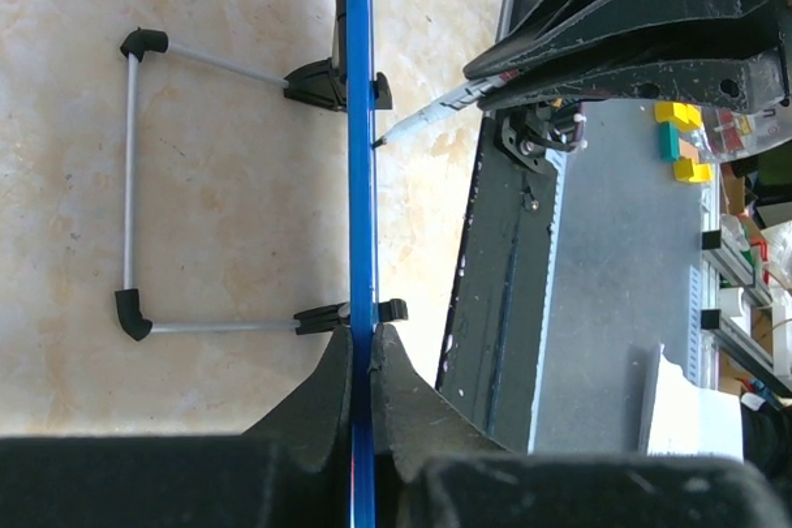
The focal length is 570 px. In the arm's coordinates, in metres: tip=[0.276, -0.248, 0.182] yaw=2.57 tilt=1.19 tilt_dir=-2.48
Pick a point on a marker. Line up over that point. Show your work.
Marker: at (469, 90)
Going straight down, the gripper lands at: (149, 356)
Error right in the picture ~ 0.099 m
Error up in the picture ~ 0.124 m
Picture right, in the arm's axes = (cos(yaw), sin(yaw)) = (cos(2.57), sin(2.57)) = (-0.841, 0.541)
Picture up, in the arm's axes = (-sin(yaw), cos(yaw)) = (-0.541, -0.841)
Move = error right * picture right + error up * picture up = 0.099 * (-0.841, 0.541) + 0.124 * (-0.541, -0.841) = (-0.150, -0.051) m
Target = tip + move = (0.276, -0.248) + (-0.150, -0.051) = (0.126, -0.299) m
Distance to move = sqrt((-0.150)**2 + (-0.051)**2) = 0.158 m
Lined up already (within 0.02 m)? 0.158 >= 0.02, so no
